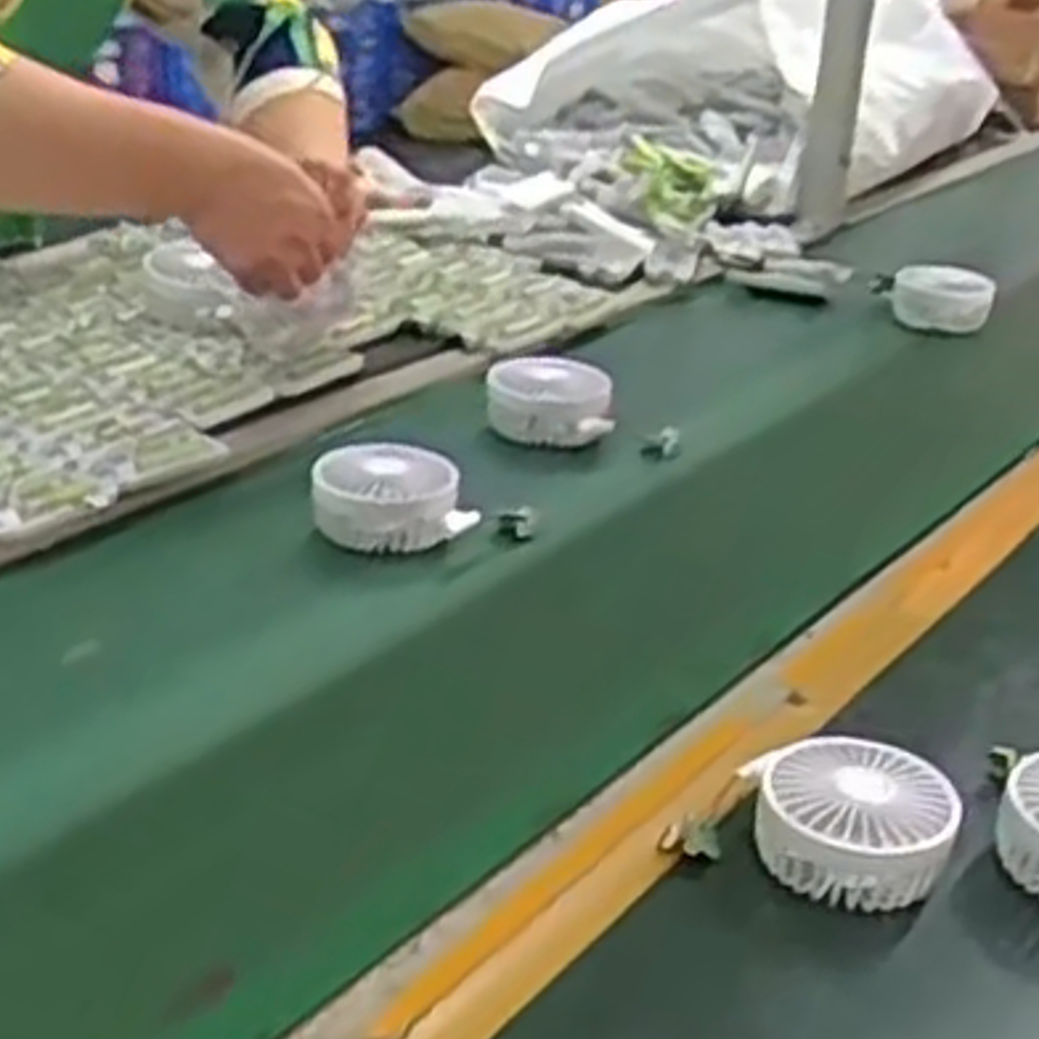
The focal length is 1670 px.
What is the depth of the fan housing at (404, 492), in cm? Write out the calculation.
Endpoints: (310, 511), (478, 512)
Actual span ≈ 10.4 cm
Span in pixels = √((478 − 310)² + (512 − 511)²) = 168 px
Distance from the camera = focal length × actual span / span in pixels = 1670 × 10.4 / 168 = 103.4 cm
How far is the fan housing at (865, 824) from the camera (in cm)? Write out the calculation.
Endpoints: (751, 822), (961, 822)
Actual span ≈ 9.6 cm
Span in pixels = 961 − 751 = 210 px
Distance from the camera = focal length × actual span / span in pixels = 1670 × 9.6 / 210 = 76.3 cm
